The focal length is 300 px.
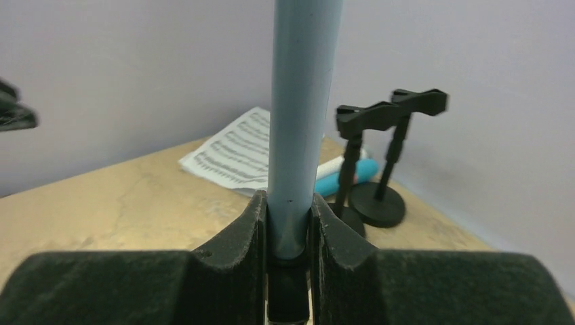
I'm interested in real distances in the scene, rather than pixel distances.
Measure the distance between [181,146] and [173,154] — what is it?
0.031m

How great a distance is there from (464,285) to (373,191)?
0.555 meters

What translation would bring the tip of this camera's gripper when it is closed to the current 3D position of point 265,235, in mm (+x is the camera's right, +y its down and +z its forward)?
(-9, 12, -33)

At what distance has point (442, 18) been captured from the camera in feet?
1.579

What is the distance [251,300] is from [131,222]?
47.8cm

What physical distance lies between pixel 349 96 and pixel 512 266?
0.682 meters

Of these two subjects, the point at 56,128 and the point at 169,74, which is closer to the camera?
the point at 56,128

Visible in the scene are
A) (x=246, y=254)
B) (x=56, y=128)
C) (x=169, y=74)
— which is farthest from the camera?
(x=169, y=74)

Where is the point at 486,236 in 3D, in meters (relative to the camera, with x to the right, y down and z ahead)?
(0.344, 0.123, 0.519)

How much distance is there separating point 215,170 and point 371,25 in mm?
428

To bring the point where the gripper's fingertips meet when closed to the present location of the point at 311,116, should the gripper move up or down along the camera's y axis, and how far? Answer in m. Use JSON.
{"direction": "up", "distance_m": 0.032}

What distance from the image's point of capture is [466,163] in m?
0.522

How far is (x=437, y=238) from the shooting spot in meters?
0.508

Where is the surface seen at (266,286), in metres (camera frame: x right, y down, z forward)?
(-0.011, 0.051, 0.125)

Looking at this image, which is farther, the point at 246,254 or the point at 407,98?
the point at 407,98

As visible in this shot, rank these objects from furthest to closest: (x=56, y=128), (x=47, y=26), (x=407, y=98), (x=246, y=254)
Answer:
(x=56, y=128) → (x=47, y=26) → (x=407, y=98) → (x=246, y=254)

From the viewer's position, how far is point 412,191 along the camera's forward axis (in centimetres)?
62.0

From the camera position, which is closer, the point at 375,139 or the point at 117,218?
the point at 117,218

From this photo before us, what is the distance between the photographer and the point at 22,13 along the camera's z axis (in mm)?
435

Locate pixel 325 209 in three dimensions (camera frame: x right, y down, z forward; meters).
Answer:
(0.013, 0.017, 0.116)

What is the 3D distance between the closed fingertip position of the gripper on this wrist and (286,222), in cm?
3.1

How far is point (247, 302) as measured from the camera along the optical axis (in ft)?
0.256

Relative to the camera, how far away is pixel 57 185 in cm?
53.8

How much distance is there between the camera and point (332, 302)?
70 millimetres

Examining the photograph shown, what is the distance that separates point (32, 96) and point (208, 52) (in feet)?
1.068

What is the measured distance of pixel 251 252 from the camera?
0.083m

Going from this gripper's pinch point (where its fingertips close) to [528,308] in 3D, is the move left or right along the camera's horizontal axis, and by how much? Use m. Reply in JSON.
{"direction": "right", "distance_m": 0.026}
